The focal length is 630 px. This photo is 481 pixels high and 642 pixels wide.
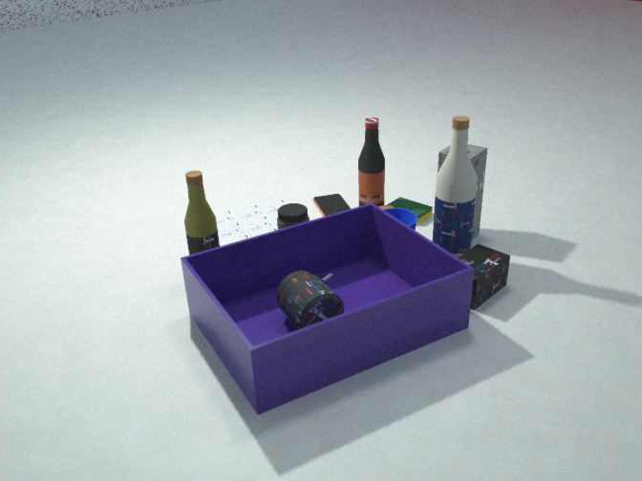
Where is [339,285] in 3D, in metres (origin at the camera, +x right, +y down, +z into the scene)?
(0.036, 0.087, 1.214)

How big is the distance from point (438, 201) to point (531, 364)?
1.157 ft

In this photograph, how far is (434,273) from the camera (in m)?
1.125

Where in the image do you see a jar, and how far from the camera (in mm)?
(308, 300), 1031 mm

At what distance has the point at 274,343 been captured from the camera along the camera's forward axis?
0.881m

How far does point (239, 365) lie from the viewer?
93.9 centimetres

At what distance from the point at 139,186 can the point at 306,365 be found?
3.077 feet

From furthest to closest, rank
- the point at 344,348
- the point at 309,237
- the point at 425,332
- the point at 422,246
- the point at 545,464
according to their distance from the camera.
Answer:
the point at 309,237 > the point at 422,246 > the point at 425,332 > the point at 344,348 > the point at 545,464

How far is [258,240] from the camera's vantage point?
1.154m

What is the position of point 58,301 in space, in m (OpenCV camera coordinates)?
(-0.504, 0.117, 1.204)

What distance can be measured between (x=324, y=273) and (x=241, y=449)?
0.464m

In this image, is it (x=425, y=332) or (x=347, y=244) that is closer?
(x=425, y=332)

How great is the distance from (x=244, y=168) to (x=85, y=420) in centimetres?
97.1

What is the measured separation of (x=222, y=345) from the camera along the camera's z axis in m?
0.999

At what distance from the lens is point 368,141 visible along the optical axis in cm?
138.6

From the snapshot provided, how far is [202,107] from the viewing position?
229.7 centimetres

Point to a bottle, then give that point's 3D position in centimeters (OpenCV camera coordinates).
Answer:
[372,167], at (11.3, -16.2, 139.7)

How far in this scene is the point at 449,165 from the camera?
45.93 inches
